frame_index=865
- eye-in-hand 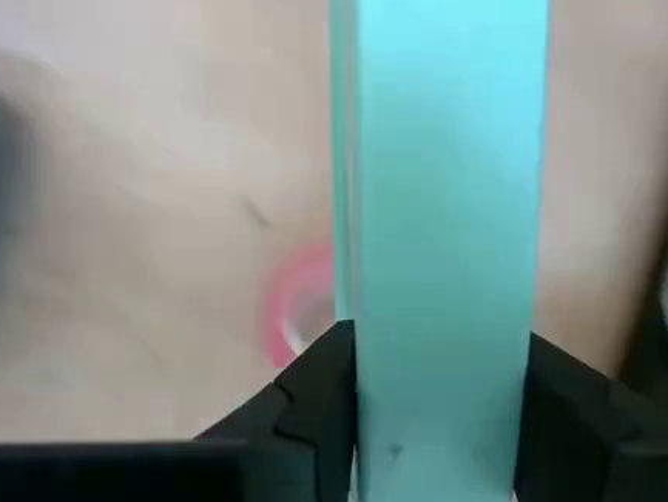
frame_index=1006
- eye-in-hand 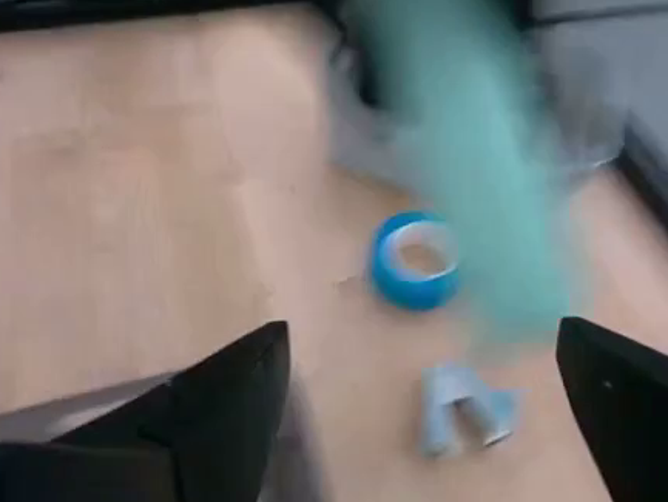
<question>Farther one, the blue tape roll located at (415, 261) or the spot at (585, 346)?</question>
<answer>blue tape roll located at (415, 261)</answer>
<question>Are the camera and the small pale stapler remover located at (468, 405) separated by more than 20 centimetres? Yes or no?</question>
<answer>yes</answer>
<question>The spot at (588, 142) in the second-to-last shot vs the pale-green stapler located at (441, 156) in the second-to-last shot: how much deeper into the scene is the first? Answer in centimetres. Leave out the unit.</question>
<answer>16.7</answer>
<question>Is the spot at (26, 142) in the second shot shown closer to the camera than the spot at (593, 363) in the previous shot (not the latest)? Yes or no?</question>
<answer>no</answer>
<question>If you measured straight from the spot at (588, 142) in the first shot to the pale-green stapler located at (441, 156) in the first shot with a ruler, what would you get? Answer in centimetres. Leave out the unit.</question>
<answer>20.4</answer>
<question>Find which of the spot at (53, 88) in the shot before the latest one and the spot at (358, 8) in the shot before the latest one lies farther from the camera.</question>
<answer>spot at (53, 88) in the shot before the latest one</answer>
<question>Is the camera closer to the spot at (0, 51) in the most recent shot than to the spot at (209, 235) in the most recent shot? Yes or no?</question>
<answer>no</answer>
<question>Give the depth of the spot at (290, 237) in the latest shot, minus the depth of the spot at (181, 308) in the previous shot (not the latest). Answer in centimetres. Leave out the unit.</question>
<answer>11.6</answer>
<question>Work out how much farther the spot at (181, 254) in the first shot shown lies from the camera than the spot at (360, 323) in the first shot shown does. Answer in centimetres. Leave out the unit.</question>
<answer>15.0</answer>
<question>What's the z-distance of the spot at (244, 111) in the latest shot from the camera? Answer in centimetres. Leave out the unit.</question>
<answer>41.1</answer>
